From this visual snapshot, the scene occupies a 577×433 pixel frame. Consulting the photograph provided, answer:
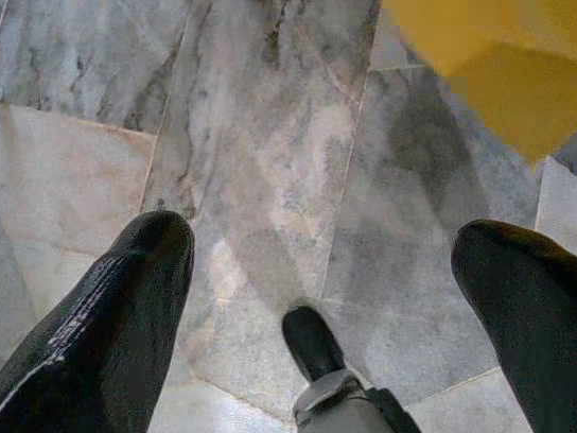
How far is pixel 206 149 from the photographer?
0.692 m

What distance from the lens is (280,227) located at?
2.222ft

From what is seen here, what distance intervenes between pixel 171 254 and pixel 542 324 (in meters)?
0.069

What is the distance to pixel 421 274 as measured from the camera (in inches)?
26.09

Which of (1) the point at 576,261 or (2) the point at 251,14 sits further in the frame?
(2) the point at 251,14

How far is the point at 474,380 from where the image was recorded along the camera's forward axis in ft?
2.136

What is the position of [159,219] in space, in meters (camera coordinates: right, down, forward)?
(-0.028, 0.001, 0.093)

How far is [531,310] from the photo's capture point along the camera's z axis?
0.075 m

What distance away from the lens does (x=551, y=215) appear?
662mm

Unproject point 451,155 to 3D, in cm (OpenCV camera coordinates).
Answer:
(25.8, -9.7, 67.2)

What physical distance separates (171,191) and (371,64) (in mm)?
381

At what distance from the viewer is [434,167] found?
672 mm

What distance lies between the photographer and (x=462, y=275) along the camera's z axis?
10.1 centimetres

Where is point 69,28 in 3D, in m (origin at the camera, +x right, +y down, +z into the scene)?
(-0.365, -0.314, 0.720)

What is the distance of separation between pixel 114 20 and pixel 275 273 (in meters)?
0.496

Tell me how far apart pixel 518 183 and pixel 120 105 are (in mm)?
651

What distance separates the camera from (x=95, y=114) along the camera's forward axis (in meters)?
0.706

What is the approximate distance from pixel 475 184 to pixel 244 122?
0.380m

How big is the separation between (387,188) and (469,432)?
0.393 metres

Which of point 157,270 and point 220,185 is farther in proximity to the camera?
point 220,185

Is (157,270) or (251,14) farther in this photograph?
(251,14)
